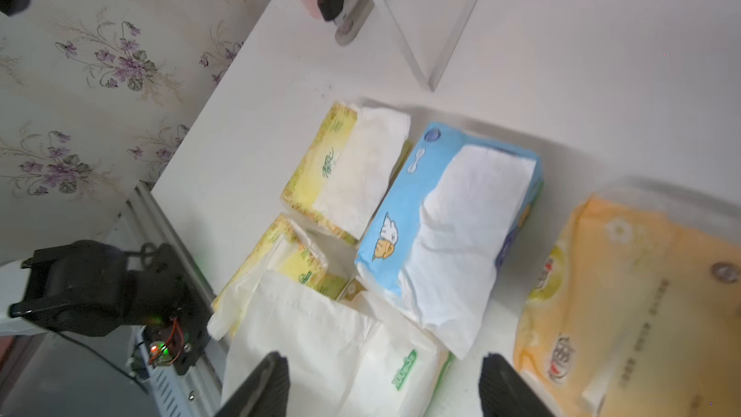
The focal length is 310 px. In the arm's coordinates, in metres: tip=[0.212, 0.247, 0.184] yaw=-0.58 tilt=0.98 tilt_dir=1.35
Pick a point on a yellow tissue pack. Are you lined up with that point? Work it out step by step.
Yellow tissue pack: pixel (651, 341)
Spot straight below the gripper: (466, 358)
Offset right in the picture ≈ 0.097 m
Offset up in the picture ≈ 0.009 m
Picture right, in the arm's axes = (cos(yaw), sin(yaw)) = (cos(-0.58), sin(-0.58)) = (0.836, -0.548)
Picture up, in the arm's axes = (-sin(yaw), cos(yaw)) = (0.548, 0.836)
Move = offset right × picture right + offset up × picture up = 0.097 × (0.836, -0.548) + 0.009 × (0.548, 0.836) = (0.086, -0.046) m
Target = tip + move = (0.212, 0.247) + (0.086, -0.046) = (0.298, 0.201) m
Distance to move = √(0.086² + (-0.046)²) = 0.098 m
Lined up (within 0.02 m)? 0.098 ≥ 0.02, so no
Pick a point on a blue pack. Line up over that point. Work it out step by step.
Blue pack: pixel (385, 246)
Spot straight below the gripper: (466, 358)
Offset right in the picture ≈ -0.062 m
Offset up in the picture ≈ 0.076 m
Picture right, in the arm's axes = (cos(yaw), sin(yaw)) = (cos(-0.58), sin(-0.58)) = (0.836, -0.548)
Picture up, in the arm's axes = (-sin(yaw), cos(yaw)) = (0.548, 0.836)
Move = offset right × picture right + offset up × picture up = -0.062 × (0.836, -0.548) + 0.076 × (0.548, 0.836) = (-0.010, 0.098) m
Target = tip + move = (0.212, 0.247) + (-0.010, 0.098) = (0.202, 0.345) m
Distance to move = √((-0.010)² + 0.098²) = 0.099 m
Lined up before the move (within 0.02 m)? 0.099 ≥ 0.02, so no
